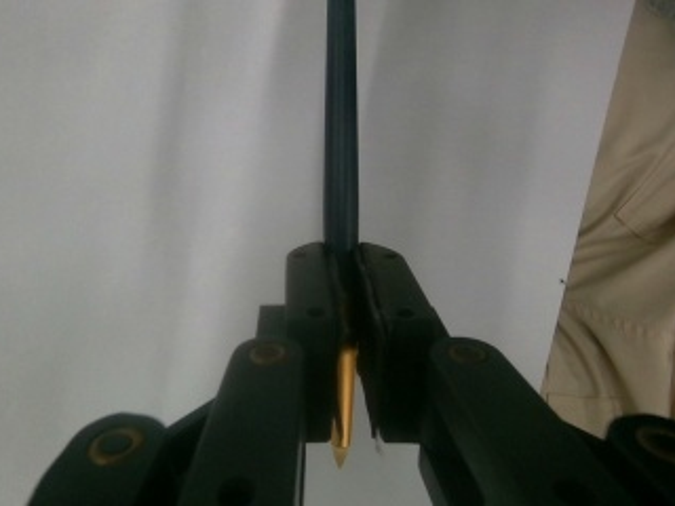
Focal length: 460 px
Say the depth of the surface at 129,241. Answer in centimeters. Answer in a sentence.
The depth of the surface at 129,241 is 15.2 cm.

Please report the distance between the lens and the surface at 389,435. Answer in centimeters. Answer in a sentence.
From the lens, the surface at 389,435 is about 8.1 cm away.

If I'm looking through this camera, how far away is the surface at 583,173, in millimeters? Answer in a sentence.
Along the camera's viewing axis, the surface at 583,173 is 207 mm out.

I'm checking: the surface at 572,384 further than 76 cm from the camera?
No

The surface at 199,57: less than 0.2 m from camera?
Yes

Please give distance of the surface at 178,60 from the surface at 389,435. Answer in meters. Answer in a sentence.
distance from the surface at 178,60 to the surface at 389,435 is roughly 0.140 m

